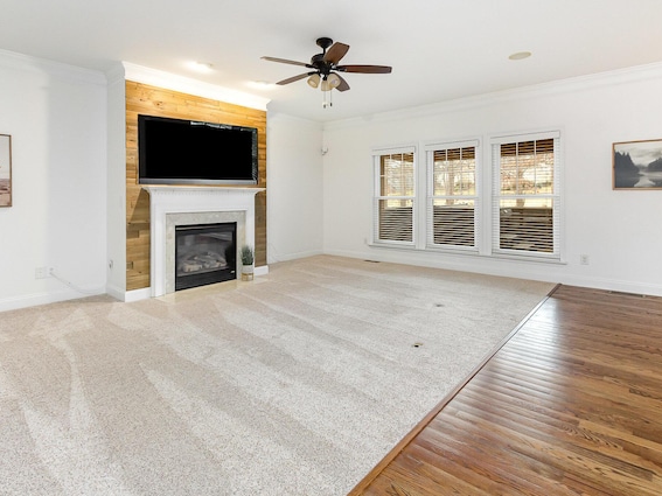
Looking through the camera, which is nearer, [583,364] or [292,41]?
[583,364]

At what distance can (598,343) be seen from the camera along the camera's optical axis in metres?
3.33

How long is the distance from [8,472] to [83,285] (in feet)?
12.2

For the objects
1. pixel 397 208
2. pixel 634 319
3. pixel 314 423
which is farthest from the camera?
pixel 397 208

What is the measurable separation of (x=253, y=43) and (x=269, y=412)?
11.9 ft

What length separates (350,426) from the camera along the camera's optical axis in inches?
84.3

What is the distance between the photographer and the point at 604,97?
5.12 metres

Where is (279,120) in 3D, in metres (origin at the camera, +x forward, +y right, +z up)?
(7.37, -0.98, 2.41)

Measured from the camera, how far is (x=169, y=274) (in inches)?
202

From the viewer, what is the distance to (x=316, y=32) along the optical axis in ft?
12.5

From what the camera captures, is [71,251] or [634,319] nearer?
[634,319]

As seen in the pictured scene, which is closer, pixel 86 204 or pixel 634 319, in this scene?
pixel 634 319

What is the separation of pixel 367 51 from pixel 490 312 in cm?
318

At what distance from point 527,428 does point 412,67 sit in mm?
4213

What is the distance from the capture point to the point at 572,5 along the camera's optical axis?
3.29 metres

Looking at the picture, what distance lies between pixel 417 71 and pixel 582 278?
11.9ft

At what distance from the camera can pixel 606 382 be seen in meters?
2.63

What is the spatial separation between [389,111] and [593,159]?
341 centimetres

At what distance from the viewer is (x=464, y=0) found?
321 centimetres

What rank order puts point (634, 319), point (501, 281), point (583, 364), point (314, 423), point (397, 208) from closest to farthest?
point (314, 423), point (583, 364), point (634, 319), point (501, 281), point (397, 208)

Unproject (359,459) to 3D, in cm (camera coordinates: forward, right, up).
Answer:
(187, 13, -102)

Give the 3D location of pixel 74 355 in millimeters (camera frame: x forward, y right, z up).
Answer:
(3086, -2039, -852)

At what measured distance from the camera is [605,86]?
5.09 metres
